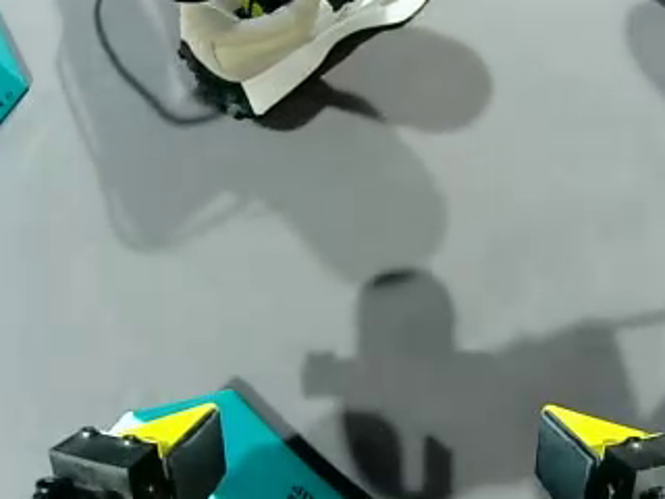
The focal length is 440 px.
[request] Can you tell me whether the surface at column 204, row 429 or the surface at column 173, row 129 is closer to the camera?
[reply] The surface at column 204, row 429.
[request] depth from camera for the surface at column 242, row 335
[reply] About 31.6 cm.
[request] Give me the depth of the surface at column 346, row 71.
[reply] About 35.5 cm.
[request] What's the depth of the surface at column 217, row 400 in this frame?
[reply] About 27.9 cm.
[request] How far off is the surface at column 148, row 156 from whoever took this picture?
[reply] About 35.7 cm.
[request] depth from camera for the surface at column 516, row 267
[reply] About 30.5 cm.
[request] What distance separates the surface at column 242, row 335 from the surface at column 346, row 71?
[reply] About 23.0 cm.
